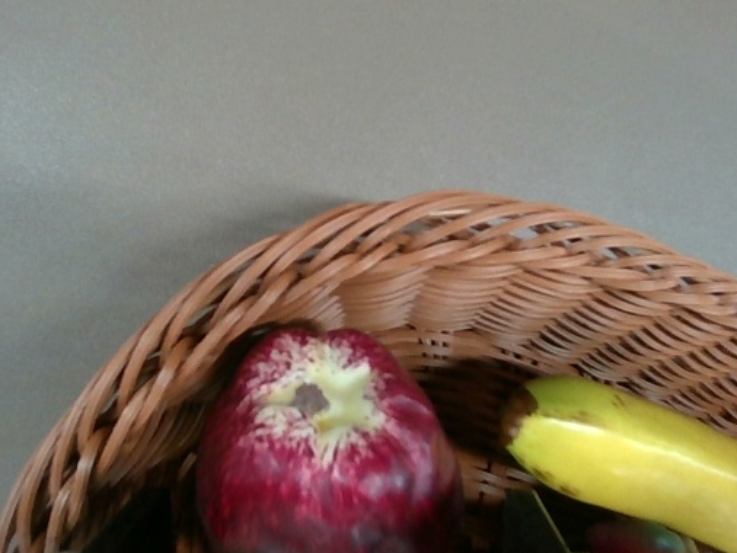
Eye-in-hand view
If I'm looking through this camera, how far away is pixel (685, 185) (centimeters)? 22.6 cm
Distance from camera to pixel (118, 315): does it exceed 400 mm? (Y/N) N
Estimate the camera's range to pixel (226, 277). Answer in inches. 5.0 in
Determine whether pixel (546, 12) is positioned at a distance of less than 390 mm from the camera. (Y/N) Y
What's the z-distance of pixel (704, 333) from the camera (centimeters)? 15.8 cm
